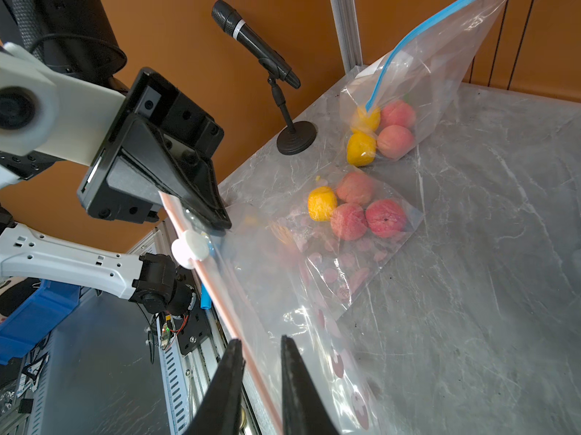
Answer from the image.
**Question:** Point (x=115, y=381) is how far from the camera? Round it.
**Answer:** 0.48 m

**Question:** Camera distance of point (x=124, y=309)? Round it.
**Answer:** 0.59 m

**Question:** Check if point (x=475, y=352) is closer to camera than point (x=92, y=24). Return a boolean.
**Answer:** False

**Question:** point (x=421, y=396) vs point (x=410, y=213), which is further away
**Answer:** Point (x=410, y=213)

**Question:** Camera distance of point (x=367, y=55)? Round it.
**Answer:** 0.77 m

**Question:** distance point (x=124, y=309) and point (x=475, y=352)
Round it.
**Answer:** 0.71 m

